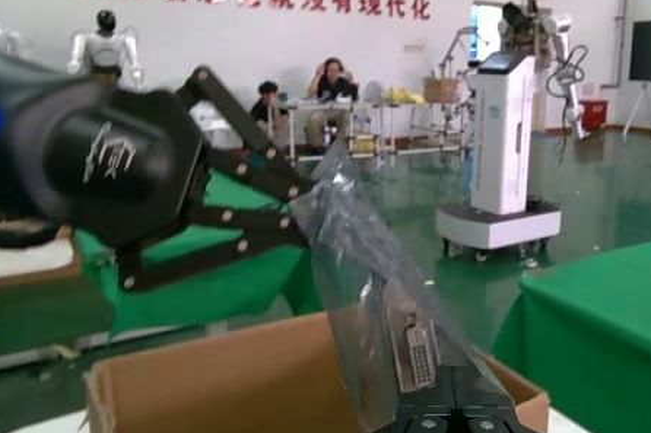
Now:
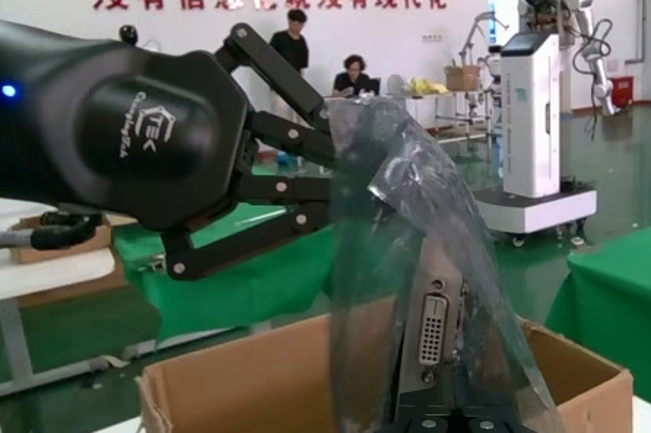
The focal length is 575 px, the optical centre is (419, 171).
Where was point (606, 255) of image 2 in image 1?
[556, 279]
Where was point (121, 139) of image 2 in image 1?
[85, 166]
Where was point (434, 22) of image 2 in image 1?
[416, 32]
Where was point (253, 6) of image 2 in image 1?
[236, 1]
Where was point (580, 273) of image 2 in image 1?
[529, 294]
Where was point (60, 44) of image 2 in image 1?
[36, 76]
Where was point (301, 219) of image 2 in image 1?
[242, 246]
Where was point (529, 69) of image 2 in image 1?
[503, 88]
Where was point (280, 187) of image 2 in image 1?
[226, 216]
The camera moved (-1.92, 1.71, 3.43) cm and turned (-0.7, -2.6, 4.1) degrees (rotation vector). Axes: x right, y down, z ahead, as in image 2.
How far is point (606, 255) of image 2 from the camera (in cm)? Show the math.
Same point in image 1: (556, 279)
Lens distortion: small
Without the rotation = (556, 279) rotated by (0.7, 2.6, -4.1) degrees = (591, 262)
Parallax in x = 591 − 606 = -15 px
Pixels from centre = 591 − 419 = 172 px
Depth = (focal length × move right − pixels from centre × move ahead) / parallax = (575 × (-1.92) − 172 × 3.43) / (-15) = (-1104 − 589.96) / (-15) = -1693.96 / (-15) = 112.9 cm
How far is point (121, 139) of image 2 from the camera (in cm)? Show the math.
Same point in image 1: (85, 166)
Lens distortion: small
Without the rotation = (85, 166) rotated by (0.7, 2.6, -4.1) degrees = (119, 182)
Parallax in y = 182 − 139 = 43 px
Pixels from centre = 182 − 171 = 11 px
Depth = (focal length × move down − pixels from centre × move ahead) / parallax = (575 × 1.71 − 11 × 3.43) / 43 = (983.25 − 37.73) / 43 = 945.52 / 43 = 22.0 cm
